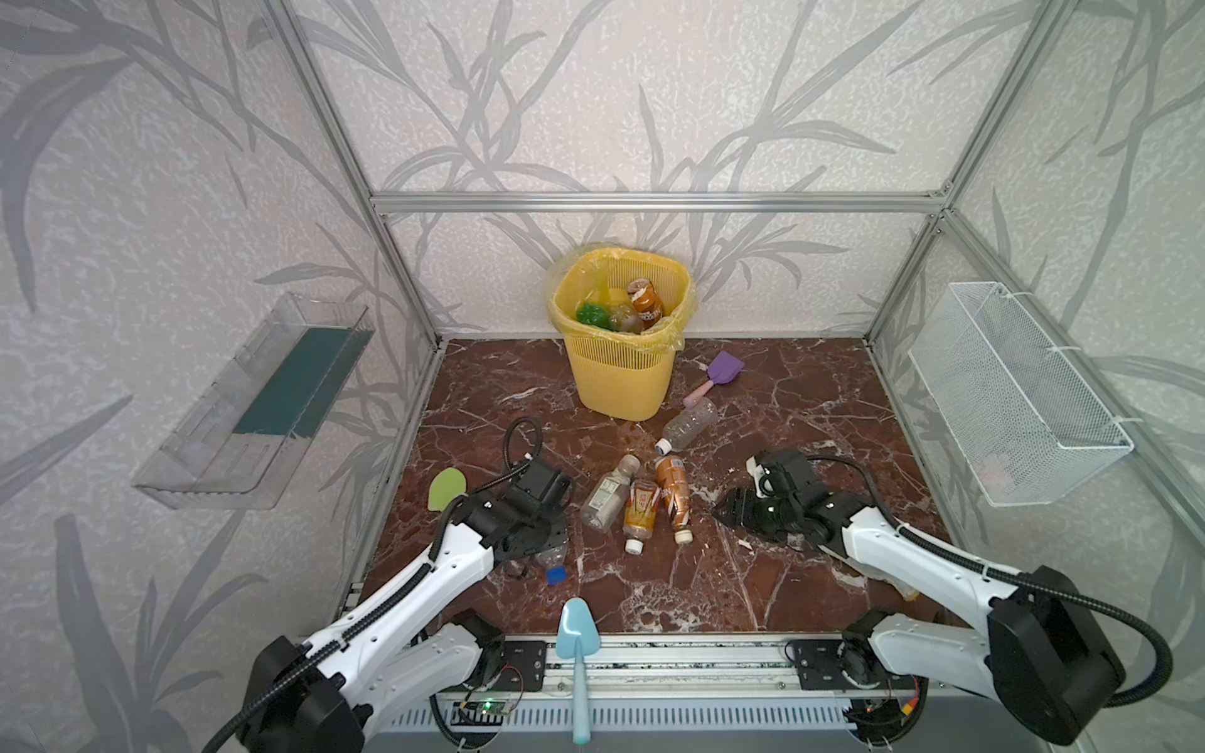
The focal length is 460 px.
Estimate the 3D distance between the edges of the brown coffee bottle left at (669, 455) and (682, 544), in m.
0.169
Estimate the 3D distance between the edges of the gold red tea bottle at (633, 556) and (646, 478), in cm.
14.5
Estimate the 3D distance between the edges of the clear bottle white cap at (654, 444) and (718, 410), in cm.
16.7
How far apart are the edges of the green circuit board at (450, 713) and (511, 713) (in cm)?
9.1
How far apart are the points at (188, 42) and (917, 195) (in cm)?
123.2
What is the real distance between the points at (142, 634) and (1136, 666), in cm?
127.1
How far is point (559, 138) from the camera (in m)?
0.894
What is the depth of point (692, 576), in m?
0.850
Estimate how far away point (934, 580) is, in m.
0.498
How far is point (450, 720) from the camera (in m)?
0.716
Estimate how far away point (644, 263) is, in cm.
99.9
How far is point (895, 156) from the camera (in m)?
0.924
